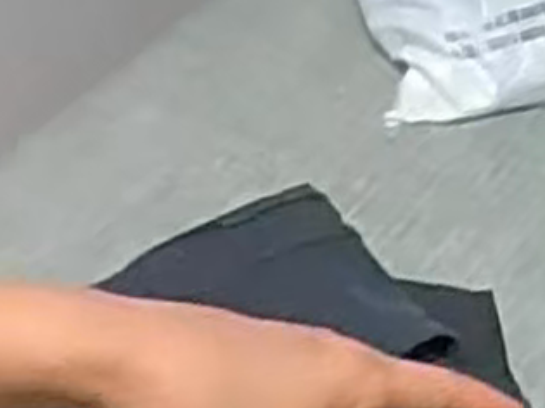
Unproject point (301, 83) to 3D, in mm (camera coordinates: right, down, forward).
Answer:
(18, -74, 812)

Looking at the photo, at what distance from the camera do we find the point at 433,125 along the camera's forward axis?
0.794 m

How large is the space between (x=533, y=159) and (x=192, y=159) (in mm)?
200

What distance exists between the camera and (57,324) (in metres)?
0.420

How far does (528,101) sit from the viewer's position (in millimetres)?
804

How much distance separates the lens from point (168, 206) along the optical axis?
30.32 inches

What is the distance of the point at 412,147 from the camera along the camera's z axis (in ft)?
2.568

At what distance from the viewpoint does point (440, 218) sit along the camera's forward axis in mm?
741

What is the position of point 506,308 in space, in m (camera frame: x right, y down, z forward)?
(0.122, 0.055, 0.681)

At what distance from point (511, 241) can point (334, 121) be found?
13.6 cm

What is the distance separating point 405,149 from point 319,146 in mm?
52

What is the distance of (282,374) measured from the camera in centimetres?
44.7

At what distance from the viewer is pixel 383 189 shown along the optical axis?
29.95 inches

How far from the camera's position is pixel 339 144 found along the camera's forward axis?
2.566 ft

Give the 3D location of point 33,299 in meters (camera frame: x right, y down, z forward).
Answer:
(-0.072, 0.029, 0.424)
